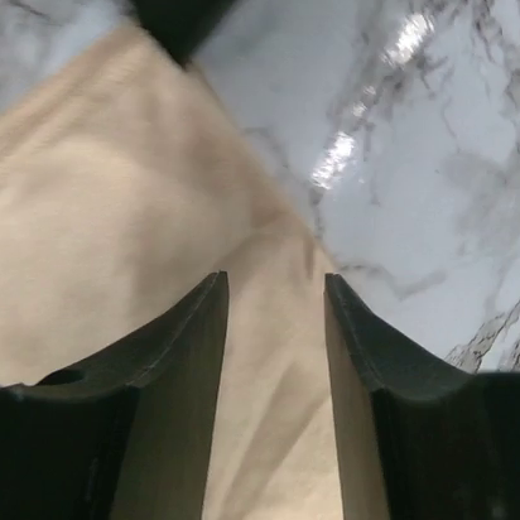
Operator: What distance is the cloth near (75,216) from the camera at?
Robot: It's roughly 17.7 cm from the lens.
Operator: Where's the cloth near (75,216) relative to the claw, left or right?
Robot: Left, no doubt.
